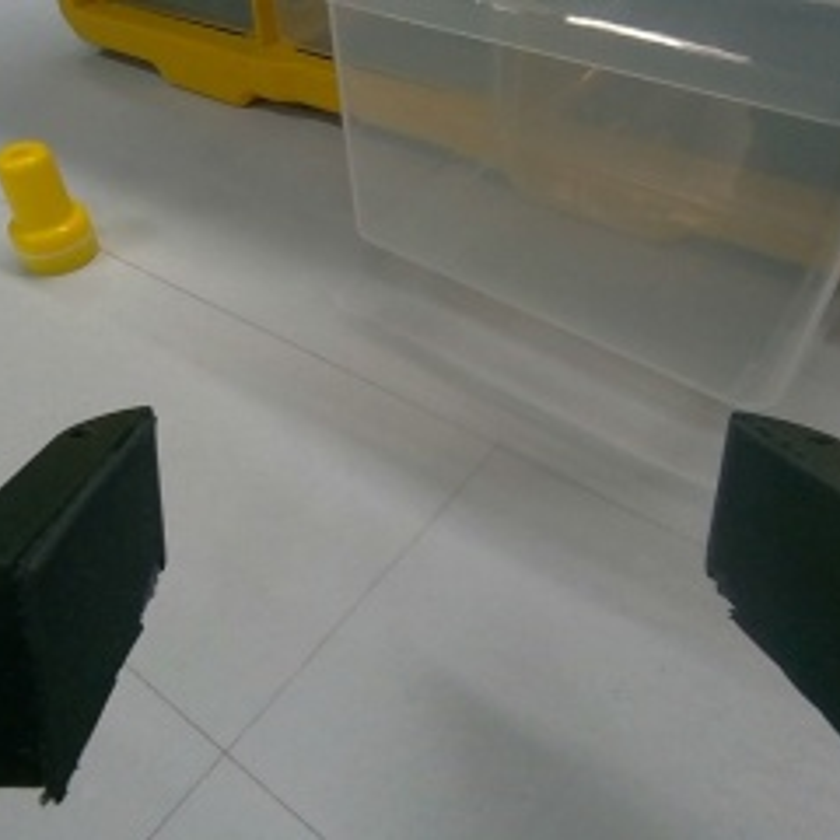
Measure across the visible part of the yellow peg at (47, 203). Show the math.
Physical size ≈ 2.0 cm
Opposite edges: (13, 221), (69, 193)
Apparent size = √((69 - 13)² + (221 - 193)²) = 63 px
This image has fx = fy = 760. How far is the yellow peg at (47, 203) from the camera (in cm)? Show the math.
Depth = focal length · physical size / apparent size = 760 · 2.0 / 63 = 24.1 cm
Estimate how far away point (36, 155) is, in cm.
23.0
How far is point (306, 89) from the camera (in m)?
0.301
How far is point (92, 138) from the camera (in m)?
0.320
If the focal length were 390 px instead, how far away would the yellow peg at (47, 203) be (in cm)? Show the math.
Depth = focal length · physical size / apparent size = 390 · 2.0 / 63 = 12.4 cm
